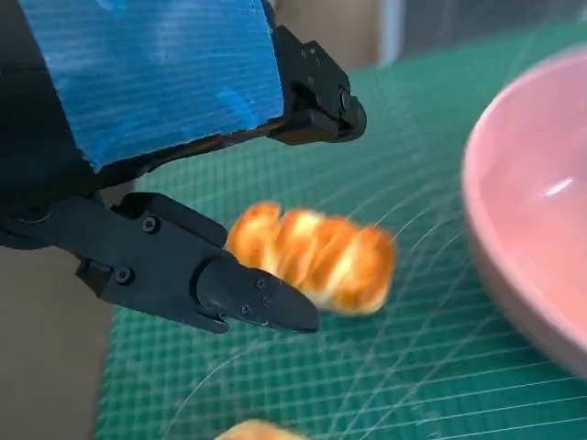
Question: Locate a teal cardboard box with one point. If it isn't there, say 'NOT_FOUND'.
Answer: NOT_FOUND

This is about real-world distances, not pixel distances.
Question: How far apart, point to point, are the spot at pixel column 376, row 124 and the spot at pixel column 513, row 160? Spell it out.
Answer: Fourteen centimetres.

Question: The long golden braided bread — depth? Spell it out. If it isn't there, say 'NOT_FOUND'.
Answer: Twenty-three centimetres.

